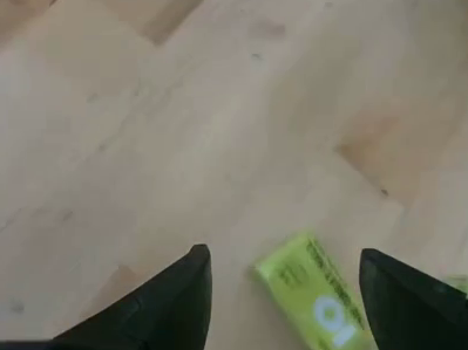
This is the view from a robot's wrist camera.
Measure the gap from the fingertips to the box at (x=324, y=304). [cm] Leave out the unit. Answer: 6.3
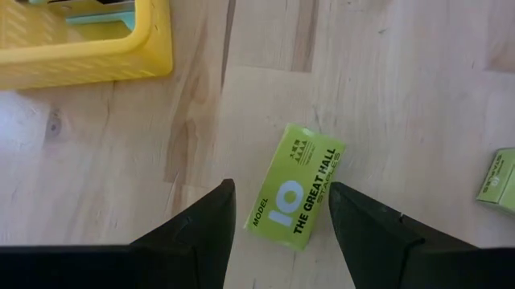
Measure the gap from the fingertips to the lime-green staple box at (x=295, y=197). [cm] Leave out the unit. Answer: 1.3
